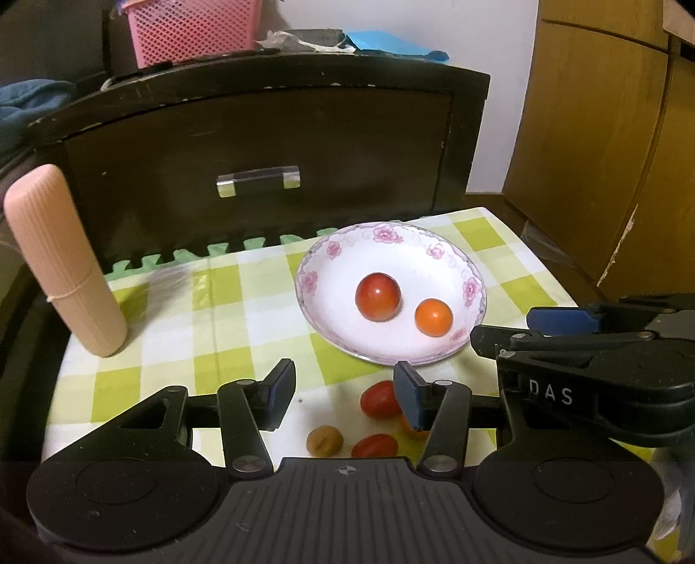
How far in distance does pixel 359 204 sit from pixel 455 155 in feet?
0.464

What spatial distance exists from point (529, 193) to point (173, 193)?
2.965 feet

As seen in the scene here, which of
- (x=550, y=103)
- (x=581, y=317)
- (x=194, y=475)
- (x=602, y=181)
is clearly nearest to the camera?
(x=194, y=475)

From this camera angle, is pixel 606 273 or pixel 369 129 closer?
pixel 369 129

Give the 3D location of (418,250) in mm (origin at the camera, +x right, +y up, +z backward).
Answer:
(81, 49, -361)

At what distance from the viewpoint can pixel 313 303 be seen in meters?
0.300

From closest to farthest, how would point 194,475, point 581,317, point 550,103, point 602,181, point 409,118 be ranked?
point 194,475 < point 581,317 < point 409,118 < point 602,181 < point 550,103

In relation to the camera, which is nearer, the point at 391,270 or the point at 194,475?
the point at 194,475

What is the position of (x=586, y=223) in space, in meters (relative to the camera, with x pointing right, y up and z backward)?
(0.591, 0.174, -0.632)

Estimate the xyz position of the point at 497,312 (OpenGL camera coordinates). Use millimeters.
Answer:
(162, -20, -326)

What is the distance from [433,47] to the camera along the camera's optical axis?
599 mm

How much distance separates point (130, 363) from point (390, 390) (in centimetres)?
24.4

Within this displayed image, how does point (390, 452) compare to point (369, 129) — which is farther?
point (369, 129)

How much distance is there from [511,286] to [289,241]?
0.275 m

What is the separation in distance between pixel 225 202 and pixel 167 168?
0.271 ft

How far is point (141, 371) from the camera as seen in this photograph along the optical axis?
0.840 feet

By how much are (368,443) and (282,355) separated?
114 mm

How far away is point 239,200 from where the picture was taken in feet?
1.160

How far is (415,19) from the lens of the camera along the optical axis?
54.1cm

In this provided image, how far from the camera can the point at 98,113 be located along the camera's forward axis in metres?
0.224

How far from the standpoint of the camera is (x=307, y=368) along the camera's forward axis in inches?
10.95

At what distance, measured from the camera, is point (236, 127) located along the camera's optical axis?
0.962 ft

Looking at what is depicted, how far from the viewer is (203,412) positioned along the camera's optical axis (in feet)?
0.302
